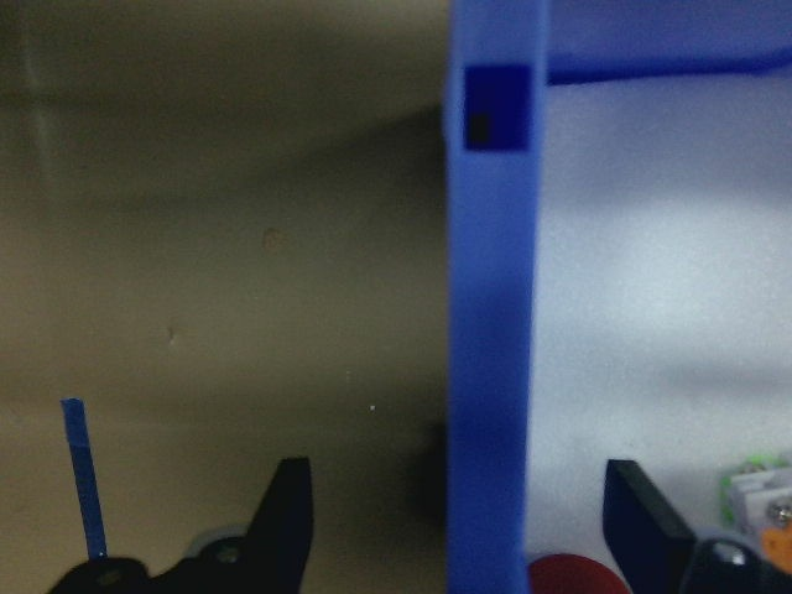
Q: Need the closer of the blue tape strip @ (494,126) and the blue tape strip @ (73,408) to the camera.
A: the blue tape strip @ (494,126)
